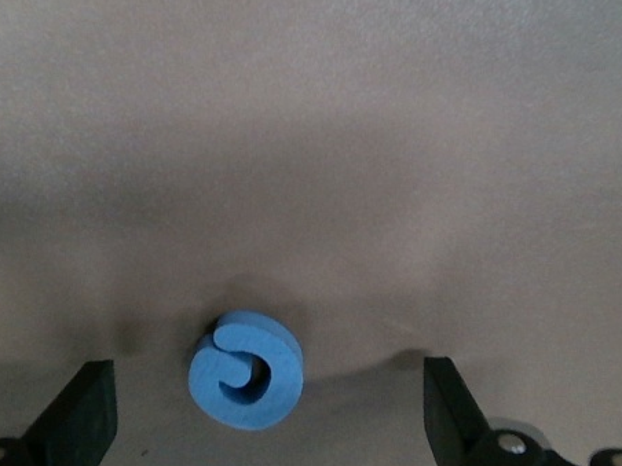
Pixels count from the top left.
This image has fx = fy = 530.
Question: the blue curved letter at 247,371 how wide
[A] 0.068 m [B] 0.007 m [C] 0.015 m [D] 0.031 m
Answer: D

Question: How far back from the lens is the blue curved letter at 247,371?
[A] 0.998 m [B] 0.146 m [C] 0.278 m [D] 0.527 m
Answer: B

